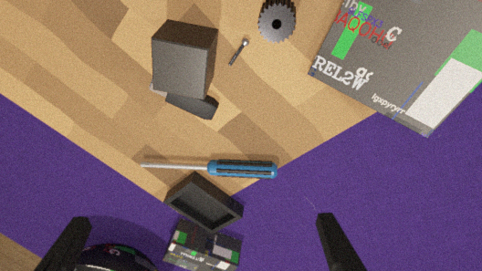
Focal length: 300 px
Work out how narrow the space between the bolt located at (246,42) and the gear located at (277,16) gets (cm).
1.4

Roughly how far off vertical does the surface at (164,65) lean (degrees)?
90

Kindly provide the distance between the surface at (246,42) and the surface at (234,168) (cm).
11.5

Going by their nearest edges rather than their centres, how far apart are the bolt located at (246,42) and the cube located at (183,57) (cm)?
1.0

